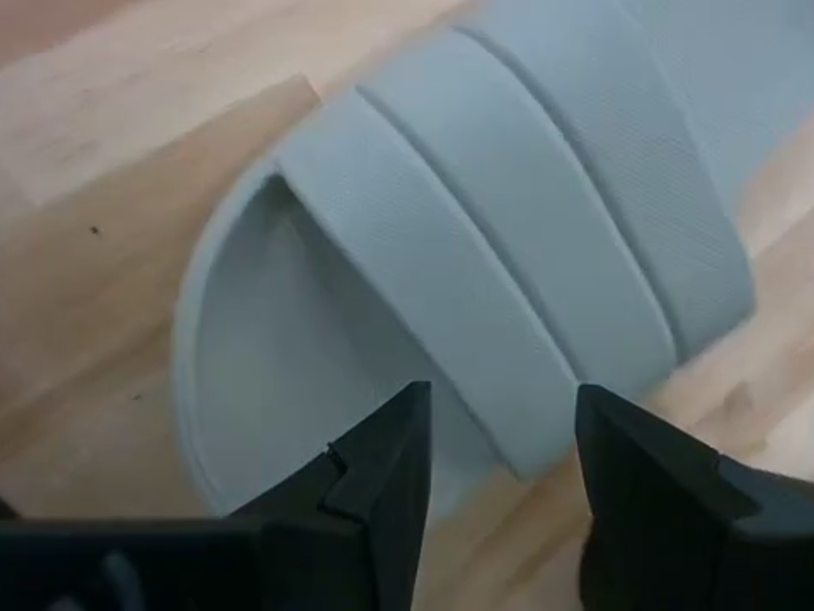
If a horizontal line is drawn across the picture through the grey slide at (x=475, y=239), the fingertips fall below it.
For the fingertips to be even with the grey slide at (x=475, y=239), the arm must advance 1.2 centimetres.
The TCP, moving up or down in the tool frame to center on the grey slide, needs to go 3.1 centimetres up.
